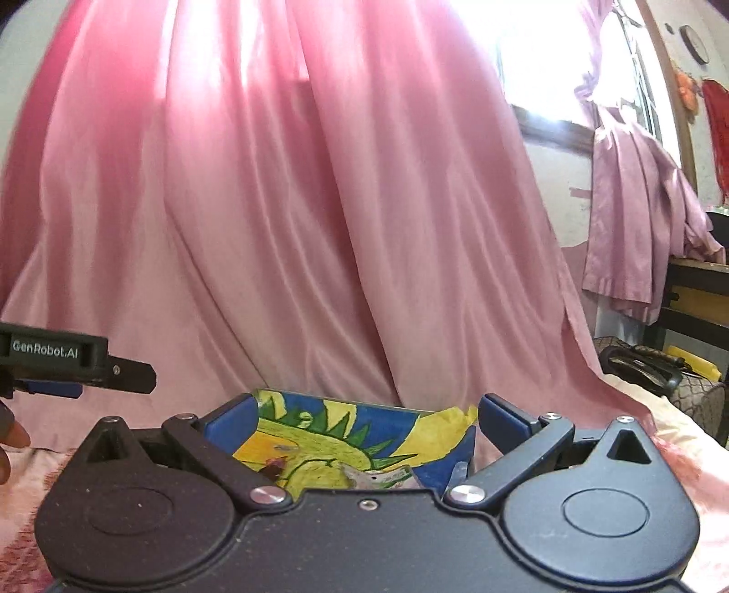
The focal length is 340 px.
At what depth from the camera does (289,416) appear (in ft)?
1.74

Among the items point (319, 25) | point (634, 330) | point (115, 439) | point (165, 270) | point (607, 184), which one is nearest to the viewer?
point (115, 439)

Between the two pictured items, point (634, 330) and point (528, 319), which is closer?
point (528, 319)

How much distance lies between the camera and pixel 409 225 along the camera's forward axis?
0.48 meters

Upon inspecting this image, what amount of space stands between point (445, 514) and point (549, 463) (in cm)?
3.7

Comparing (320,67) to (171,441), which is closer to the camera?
(171,441)

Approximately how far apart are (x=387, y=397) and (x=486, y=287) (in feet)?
0.80

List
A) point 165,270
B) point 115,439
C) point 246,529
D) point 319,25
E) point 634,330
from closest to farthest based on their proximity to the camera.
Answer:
point 246,529 < point 115,439 < point 319,25 < point 165,270 < point 634,330

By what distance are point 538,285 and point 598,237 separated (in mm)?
320

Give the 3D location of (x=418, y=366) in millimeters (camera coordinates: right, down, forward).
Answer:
(76, 79, 515)

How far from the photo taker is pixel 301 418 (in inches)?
20.68

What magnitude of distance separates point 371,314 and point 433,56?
46.5 cm

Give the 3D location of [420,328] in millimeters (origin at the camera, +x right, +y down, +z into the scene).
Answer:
(77, 20, 504)

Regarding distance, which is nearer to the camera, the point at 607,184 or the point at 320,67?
the point at 320,67

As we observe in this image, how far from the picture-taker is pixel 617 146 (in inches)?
22.28

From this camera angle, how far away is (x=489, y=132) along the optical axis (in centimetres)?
45.7

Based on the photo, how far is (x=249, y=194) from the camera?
0.49m

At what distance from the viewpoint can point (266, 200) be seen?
1.669 ft

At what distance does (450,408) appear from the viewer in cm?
49.3

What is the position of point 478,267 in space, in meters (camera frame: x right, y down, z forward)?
(0.173, -0.075, 0.513)

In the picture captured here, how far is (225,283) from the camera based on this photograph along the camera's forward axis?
0.50m

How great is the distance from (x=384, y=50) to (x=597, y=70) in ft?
2.23

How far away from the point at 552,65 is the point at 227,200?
34.07 inches
